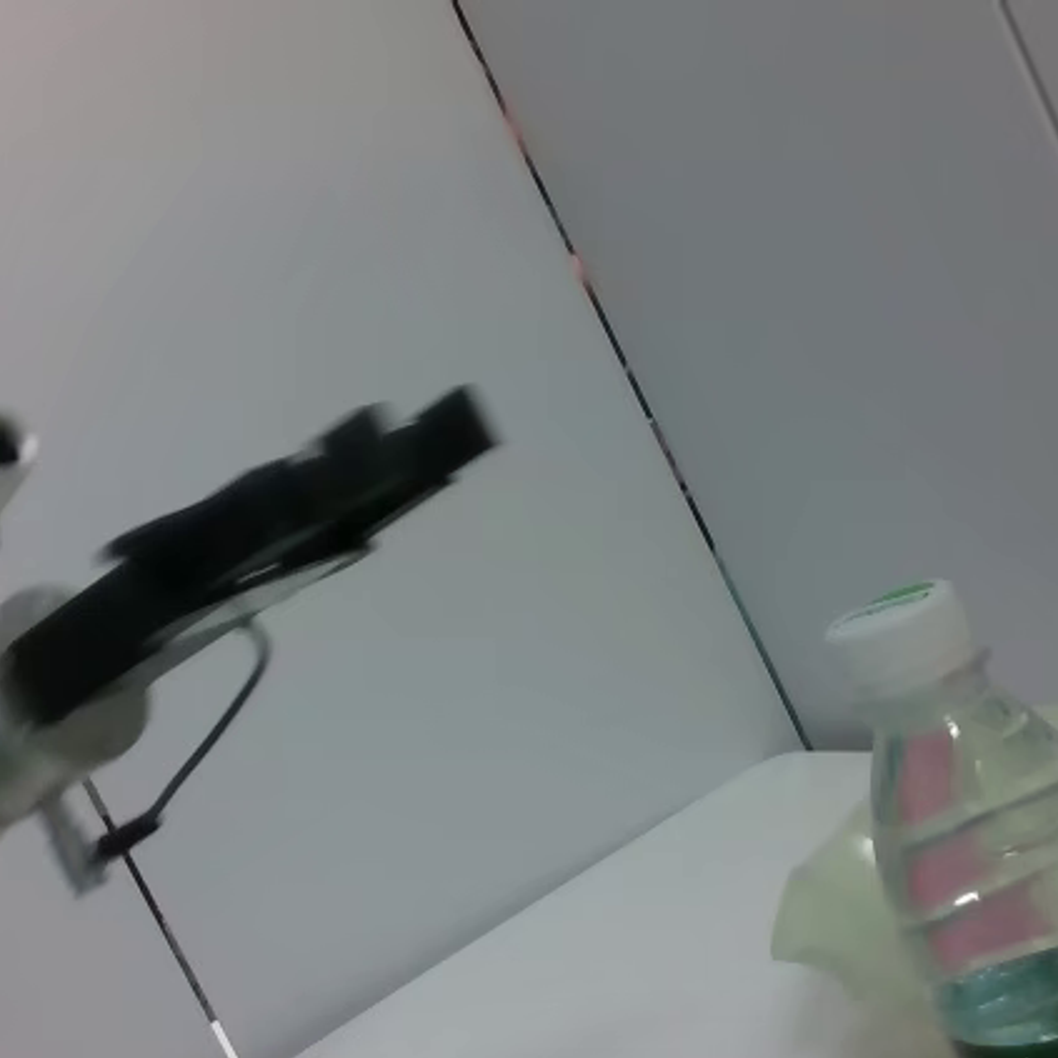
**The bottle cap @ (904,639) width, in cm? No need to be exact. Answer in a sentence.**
Width-wise, the bottle cap @ (904,639) comes in at 3 cm.

